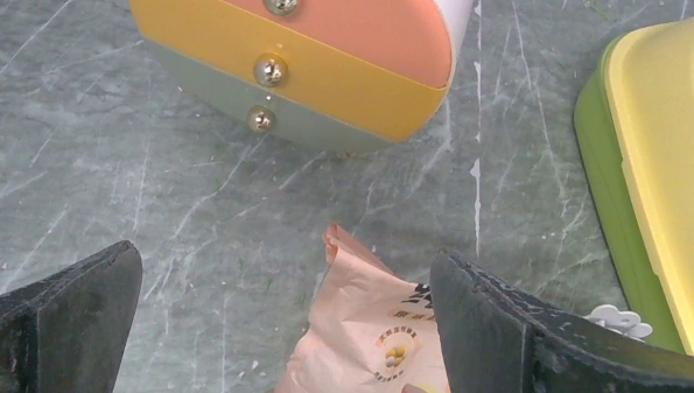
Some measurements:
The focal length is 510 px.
**Camera distance of the surface at (450, 280)? Give it in millimeters.**
130

**Does the surface at (215, 62) lie beyond 700 millimetres of the camera? Return a boolean.**
false

**i need the depth for the surface at (558, 365)
Give it in millimeters.**
77

**Which object lies further away from the lens, the surface at (546, 77) or the surface at (686, 329)?**
surface at (546, 77)

**Which is at less depth: the surface at (390, 152) or the surface at (116, 201)?**
surface at (116, 201)

